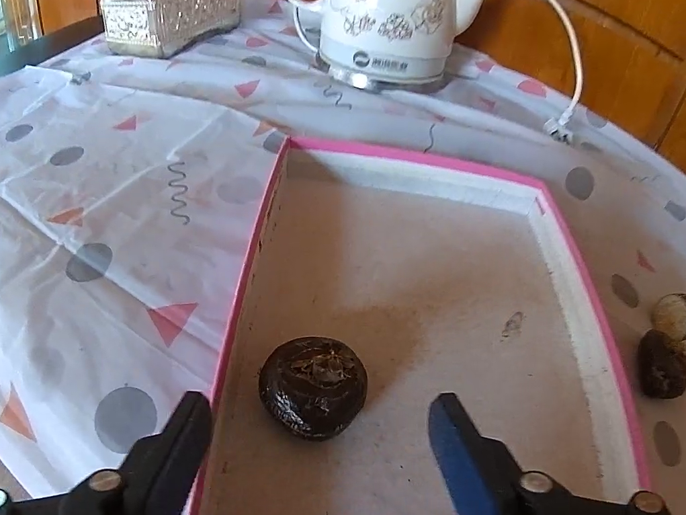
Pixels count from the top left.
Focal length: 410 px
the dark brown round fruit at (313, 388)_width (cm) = 4.1
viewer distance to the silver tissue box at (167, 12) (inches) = 15.3
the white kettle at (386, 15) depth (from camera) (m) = 0.330
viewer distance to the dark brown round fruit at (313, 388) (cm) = 15.2
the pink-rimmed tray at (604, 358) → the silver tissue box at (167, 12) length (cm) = 53.5
